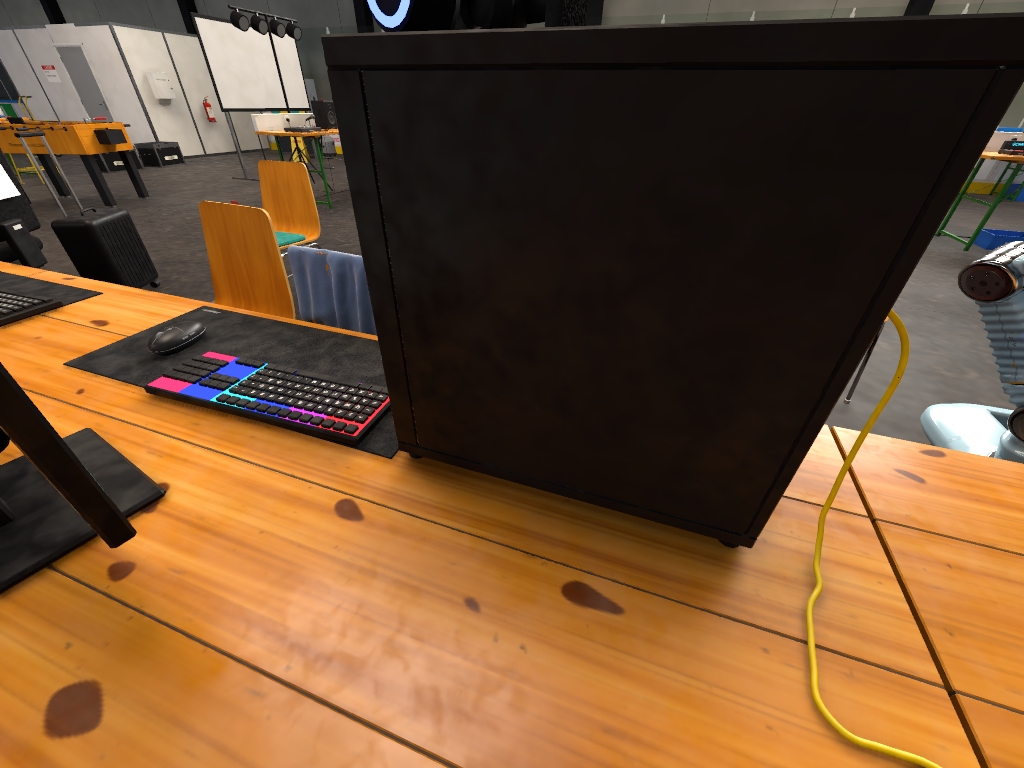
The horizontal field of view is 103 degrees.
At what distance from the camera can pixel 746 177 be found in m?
0.290

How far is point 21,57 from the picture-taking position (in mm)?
8933

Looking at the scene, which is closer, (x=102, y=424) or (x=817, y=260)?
(x=817, y=260)

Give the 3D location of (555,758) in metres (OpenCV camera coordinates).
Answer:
(0.035, 0.302, 0.330)

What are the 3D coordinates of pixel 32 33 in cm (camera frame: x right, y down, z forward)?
(-997.7, -729.3, 851.1)

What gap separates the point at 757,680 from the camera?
378 millimetres

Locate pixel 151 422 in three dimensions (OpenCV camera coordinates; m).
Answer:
(-0.584, 0.062, 0.662)

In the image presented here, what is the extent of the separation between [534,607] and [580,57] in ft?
1.591

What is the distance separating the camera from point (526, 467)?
1.722 feet

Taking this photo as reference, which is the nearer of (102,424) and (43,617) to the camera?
(43,617)

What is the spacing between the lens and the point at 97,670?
375mm

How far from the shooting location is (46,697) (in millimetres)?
358

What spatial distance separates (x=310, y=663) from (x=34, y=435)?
0.288m

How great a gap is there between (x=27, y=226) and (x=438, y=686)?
339.7 centimetres

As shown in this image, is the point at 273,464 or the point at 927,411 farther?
the point at 927,411

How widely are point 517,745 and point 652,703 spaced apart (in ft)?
0.405

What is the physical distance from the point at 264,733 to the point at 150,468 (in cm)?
42.6

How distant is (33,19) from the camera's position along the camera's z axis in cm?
1526.4

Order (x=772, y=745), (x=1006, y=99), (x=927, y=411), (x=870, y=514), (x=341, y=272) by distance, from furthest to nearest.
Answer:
(x=927, y=411)
(x=341, y=272)
(x=870, y=514)
(x=772, y=745)
(x=1006, y=99)

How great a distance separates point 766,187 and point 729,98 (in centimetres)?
6.4

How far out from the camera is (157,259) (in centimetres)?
360.9

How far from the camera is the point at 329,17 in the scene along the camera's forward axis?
11.921m

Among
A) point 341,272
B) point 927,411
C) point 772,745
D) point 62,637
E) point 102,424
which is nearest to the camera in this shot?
point 772,745
